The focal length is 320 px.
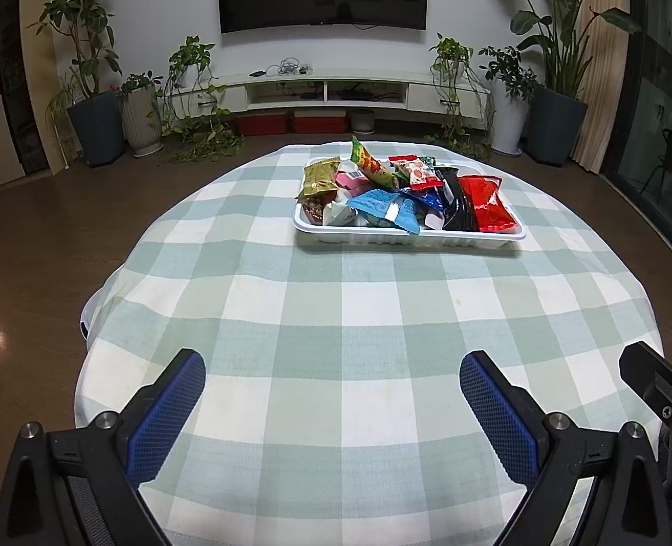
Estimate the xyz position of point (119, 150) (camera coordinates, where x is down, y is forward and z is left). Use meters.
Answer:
(-0.890, 1.801, 1.590)

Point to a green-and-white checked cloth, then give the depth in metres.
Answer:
(342, 325), 0.281 metres

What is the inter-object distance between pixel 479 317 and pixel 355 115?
1901mm

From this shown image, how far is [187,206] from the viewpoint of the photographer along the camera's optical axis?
428 millimetres

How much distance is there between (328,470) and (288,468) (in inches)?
1.08

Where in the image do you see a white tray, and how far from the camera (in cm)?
(408, 239), 35.1 cm

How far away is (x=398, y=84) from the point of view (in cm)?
170.3

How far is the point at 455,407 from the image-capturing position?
0.722ft

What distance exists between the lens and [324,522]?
15.8 cm

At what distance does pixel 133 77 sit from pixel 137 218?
111.3cm

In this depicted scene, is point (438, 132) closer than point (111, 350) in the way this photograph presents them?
No

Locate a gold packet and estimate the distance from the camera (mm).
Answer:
[320,177], 388 mm

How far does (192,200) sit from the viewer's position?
44.1cm

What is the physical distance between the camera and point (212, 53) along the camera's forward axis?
1639 mm

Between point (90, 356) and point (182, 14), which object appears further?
point (182, 14)

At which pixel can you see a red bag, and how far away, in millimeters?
(488, 202), 363 millimeters

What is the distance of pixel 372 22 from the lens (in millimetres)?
1529

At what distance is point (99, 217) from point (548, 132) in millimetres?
2731

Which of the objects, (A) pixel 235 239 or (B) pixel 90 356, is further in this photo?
(A) pixel 235 239

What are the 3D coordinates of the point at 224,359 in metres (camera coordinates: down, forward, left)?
(0.074, 0.251, 0.094)

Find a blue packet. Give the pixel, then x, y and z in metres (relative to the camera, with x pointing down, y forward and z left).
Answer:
(383,205), at (-0.075, 0.347, -0.053)

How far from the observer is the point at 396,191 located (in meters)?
0.381
